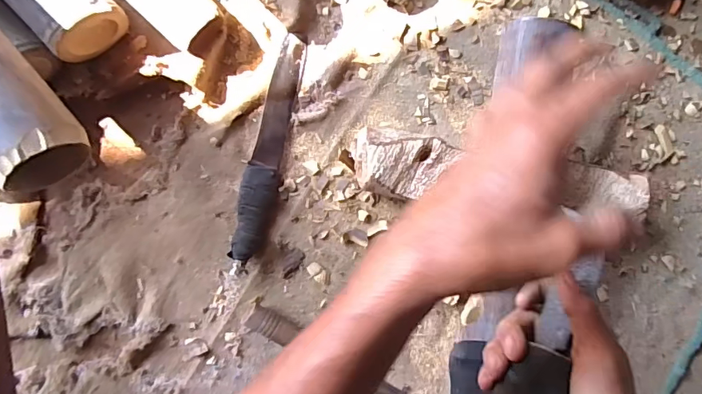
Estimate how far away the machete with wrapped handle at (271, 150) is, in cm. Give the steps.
Edges: (294, 36), (243, 265)
True size: about 26.4 cm
Size in the image = sqrt((294 - 243)^2 + (265 - 36)^2) = 235 px
Focal length: about 460 px
Depth = focal length * true size / size in the image = 460 * 26.4 / 235 = 51.7 cm
